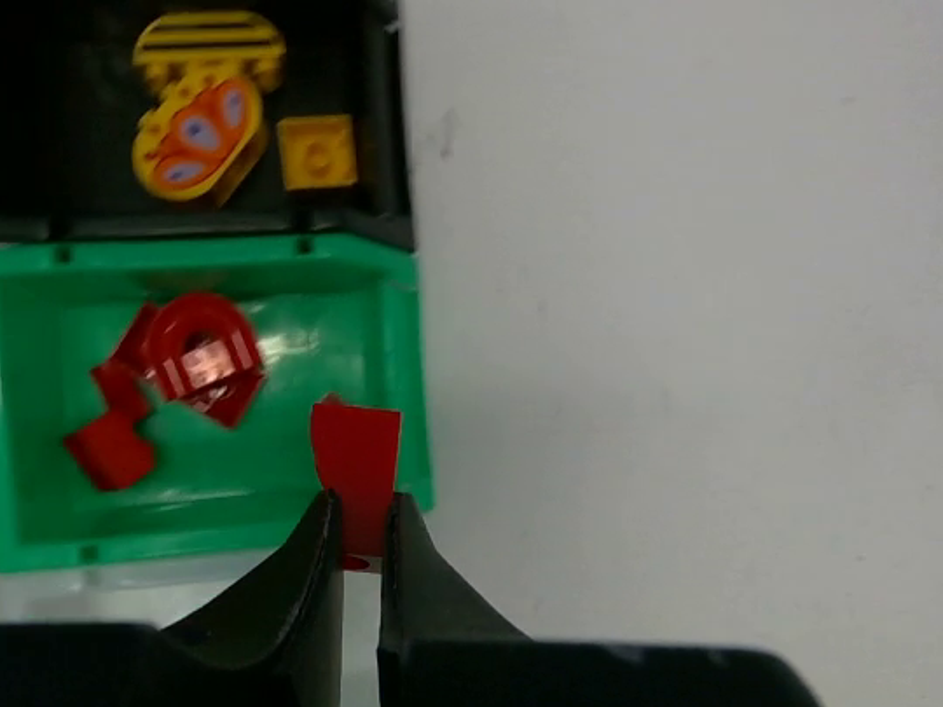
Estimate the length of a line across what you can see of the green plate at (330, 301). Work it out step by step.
Real span ≈ 11.8 cm
Edges: (189, 242), (213, 550)
Span in pixels = √((213 - 189)² + (550 - 242)²) = 309 px
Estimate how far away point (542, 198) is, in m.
0.362
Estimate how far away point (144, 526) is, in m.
0.277
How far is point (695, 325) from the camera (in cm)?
38.1
